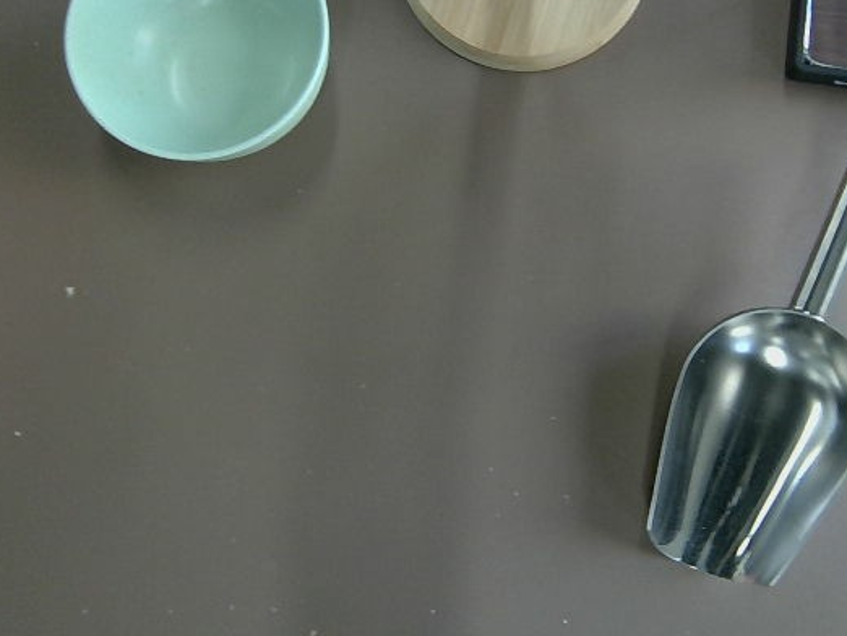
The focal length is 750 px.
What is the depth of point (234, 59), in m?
0.425
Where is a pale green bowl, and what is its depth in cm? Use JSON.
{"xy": [195, 28], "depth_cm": 42.4}
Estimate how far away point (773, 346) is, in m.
0.387
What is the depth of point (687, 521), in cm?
39.1
